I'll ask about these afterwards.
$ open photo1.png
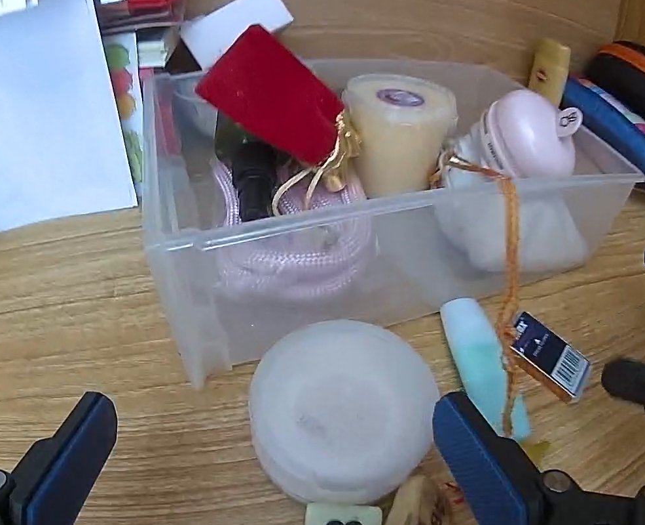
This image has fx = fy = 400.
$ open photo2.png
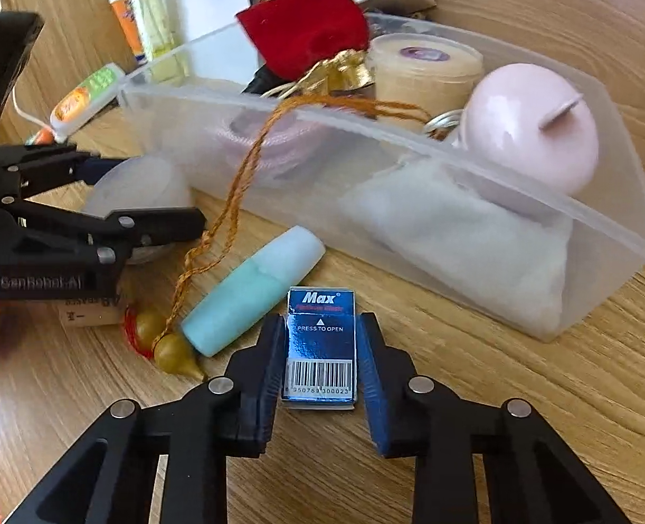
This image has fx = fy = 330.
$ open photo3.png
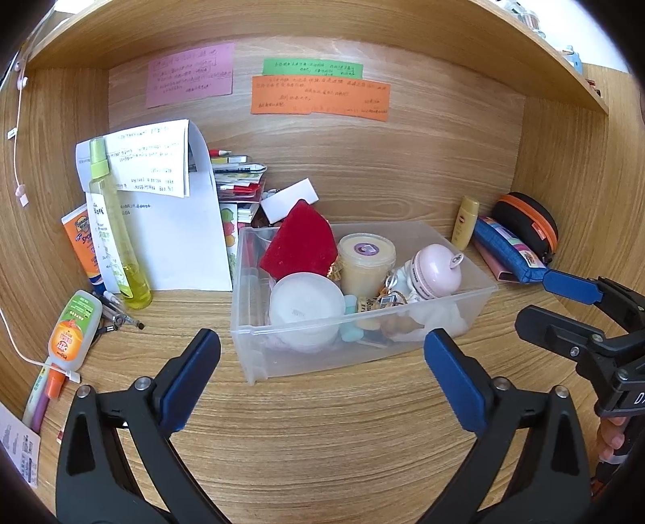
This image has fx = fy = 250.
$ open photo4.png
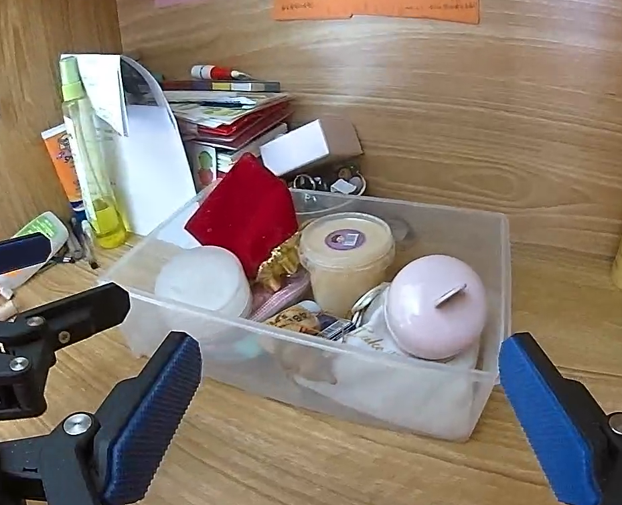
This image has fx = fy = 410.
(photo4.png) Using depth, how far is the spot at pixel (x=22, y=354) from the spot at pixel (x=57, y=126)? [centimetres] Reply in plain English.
Straight-line distance, the spot at pixel (x=22, y=354) to the spot at pixel (x=57, y=126): 44.4cm.

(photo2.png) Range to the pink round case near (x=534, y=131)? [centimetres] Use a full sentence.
In camera coordinates, the pink round case near (x=534, y=131) has a depth of 9.4cm.

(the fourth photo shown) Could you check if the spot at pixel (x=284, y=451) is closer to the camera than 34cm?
yes

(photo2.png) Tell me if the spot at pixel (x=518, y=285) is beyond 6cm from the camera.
yes

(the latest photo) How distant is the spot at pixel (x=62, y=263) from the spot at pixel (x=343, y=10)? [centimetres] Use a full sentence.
The distance of the spot at pixel (x=343, y=10) from the spot at pixel (x=62, y=263) is about 41.2cm.

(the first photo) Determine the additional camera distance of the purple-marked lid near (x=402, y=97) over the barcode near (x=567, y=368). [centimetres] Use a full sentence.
The purple-marked lid near (x=402, y=97) is farther from the camera than the barcode near (x=567, y=368) by 5.7cm.

